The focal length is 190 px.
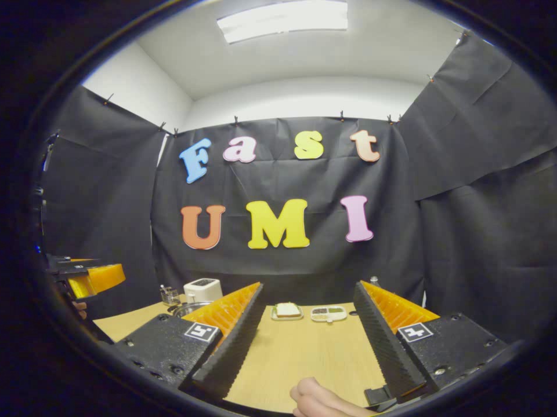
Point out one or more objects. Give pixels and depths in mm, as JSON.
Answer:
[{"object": "sandwich", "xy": [286, 311], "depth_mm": 739}, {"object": "small divided dish", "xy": [328, 313], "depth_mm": 719}]

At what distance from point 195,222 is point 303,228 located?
0.700 metres

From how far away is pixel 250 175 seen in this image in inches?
47.16

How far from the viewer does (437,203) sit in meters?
0.778

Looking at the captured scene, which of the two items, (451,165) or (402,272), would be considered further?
(402,272)

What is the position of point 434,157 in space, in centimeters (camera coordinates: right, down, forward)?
(87.5, -35.1, 75.8)

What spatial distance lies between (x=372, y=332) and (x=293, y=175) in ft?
3.741

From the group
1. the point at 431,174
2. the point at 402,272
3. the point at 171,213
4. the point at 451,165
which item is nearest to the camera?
the point at 451,165

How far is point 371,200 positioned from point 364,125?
70.2 cm

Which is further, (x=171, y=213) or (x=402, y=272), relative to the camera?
(x=171, y=213)

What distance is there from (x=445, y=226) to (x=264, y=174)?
1.146 meters

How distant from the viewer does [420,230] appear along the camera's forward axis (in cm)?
94.2

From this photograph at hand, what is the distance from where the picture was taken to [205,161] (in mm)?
1245

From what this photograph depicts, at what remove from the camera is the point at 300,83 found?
68.97 inches

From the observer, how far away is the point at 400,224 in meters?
1.010

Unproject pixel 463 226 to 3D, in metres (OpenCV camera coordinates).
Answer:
(0.863, 0.094, 0.554)

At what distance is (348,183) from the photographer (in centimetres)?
113.5

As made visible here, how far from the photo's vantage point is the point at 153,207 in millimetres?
1162
